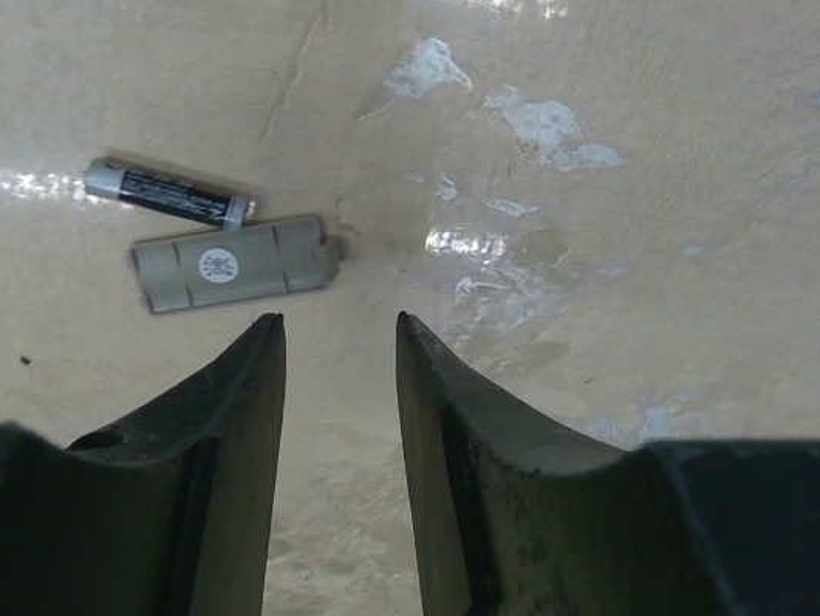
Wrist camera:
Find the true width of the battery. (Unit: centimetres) approx. 1.1 cm
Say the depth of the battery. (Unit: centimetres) approx. 16.2 cm
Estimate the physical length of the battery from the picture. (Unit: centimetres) approx. 4.6 cm
